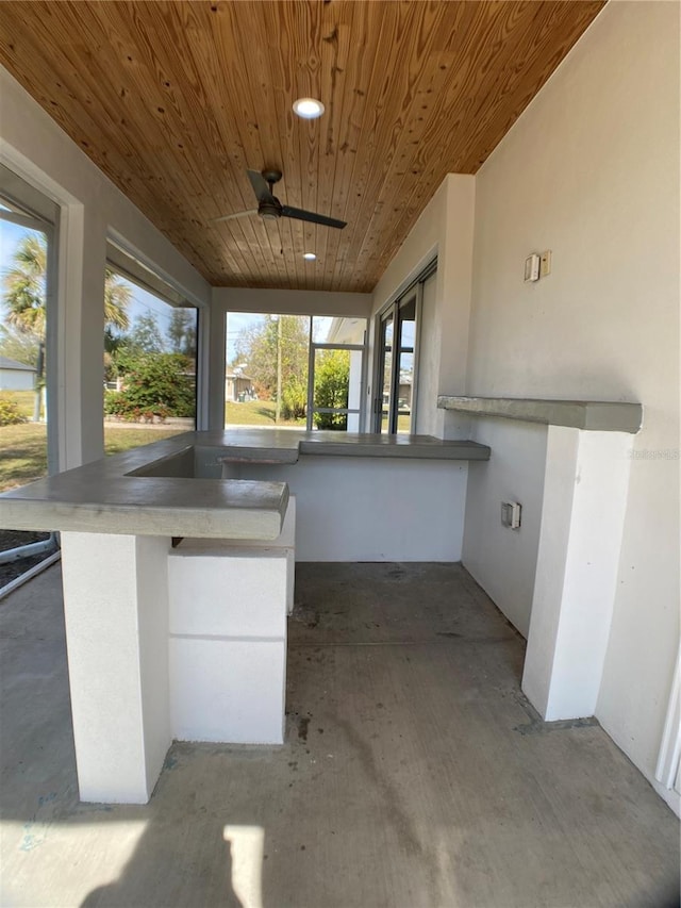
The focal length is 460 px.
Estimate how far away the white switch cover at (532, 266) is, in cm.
238.1
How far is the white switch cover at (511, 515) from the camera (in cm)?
257.2
